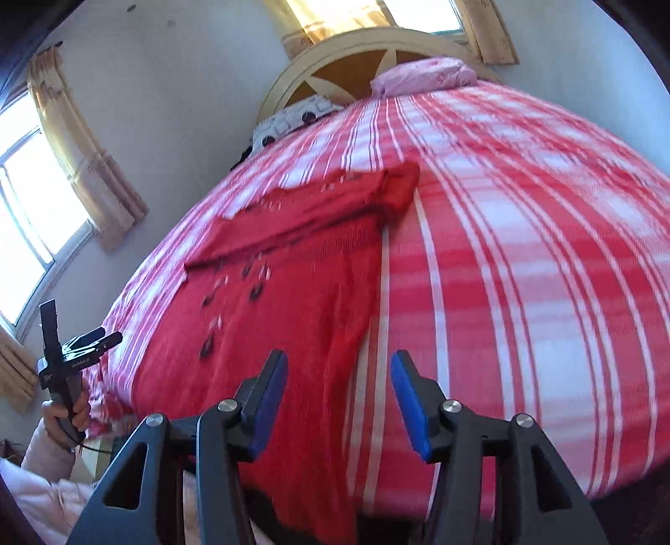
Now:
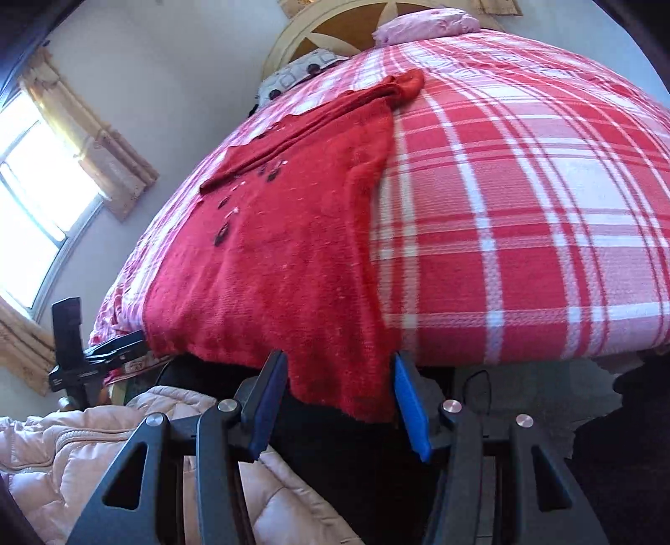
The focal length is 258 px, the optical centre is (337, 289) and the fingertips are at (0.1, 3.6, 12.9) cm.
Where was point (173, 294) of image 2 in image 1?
[163, 395]
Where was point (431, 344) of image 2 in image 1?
[386, 505]
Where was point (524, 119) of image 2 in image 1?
[518, 277]
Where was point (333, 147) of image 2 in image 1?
[318, 282]
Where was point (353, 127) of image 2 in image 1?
[339, 257]
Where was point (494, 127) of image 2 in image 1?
[485, 291]
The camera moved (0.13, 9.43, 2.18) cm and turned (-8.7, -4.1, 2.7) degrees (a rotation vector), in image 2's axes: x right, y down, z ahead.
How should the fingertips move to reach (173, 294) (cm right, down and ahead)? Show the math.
Match in image 1: (163, 395)
Lens distortion: too large to triangulate
Depth by eye ≈ 25.2 cm
Right of the camera ≈ -18.8 cm
Down from the camera ≈ 0.7 cm
Offset = (right, down, depth) - fingertips = (-18.8, 0.7, 25.2) - (0.1, 3.6, 12.9) = (-18.9, -2.9, 12.3) cm
If I closed now, would that point be between the fingertips? no
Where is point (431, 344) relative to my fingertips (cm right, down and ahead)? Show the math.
Match in image 1: (386, 505)
Lens distortion: too large to triangulate
Depth by eye ≈ 11.5 cm
Right of the camera ≈ 4.5 cm
Down from the camera ≈ 2.6 cm
Offset = (right, down, depth) - fingertips = (4.5, 2.6, 11.5) - (0.1, 3.6, 12.9) = (4.4, -1.0, -1.4) cm
If I closed now, would that point be between the fingertips? maybe
